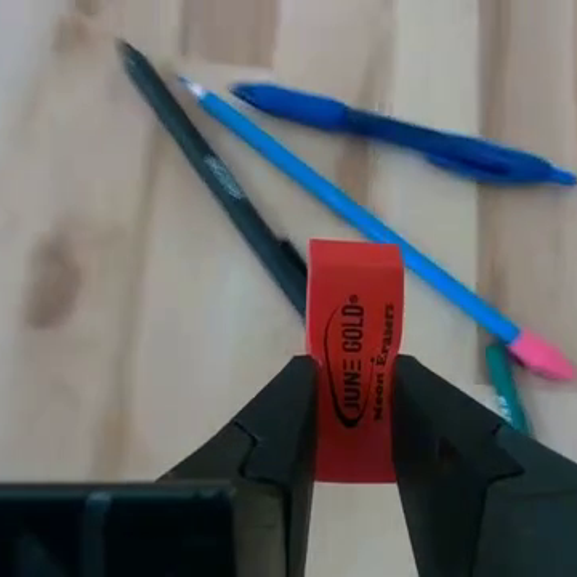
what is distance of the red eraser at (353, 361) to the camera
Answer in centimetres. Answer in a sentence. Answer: Relative to the camera, the red eraser at (353, 361) sits at a depth of 9.6 cm.
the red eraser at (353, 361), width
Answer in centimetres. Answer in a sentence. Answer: The span of the red eraser at (353, 361) from edge to edge is 1.5 cm.
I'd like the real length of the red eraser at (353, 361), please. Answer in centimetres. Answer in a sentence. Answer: The maximum extent of the red eraser at (353, 361) is roughly 4.5 cm.
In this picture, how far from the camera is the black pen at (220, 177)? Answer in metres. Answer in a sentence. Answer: The black pen at (220, 177) appears at a camera distance of 0.196 m.
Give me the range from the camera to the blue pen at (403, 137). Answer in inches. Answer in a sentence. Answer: The range from the camera to the blue pen at (403, 137) is 8.1 in.
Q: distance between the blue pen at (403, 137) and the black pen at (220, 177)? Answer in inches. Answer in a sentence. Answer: As the crow flies, the blue pen at (403, 137) to the black pen at (220, 177) is 2.9 in.
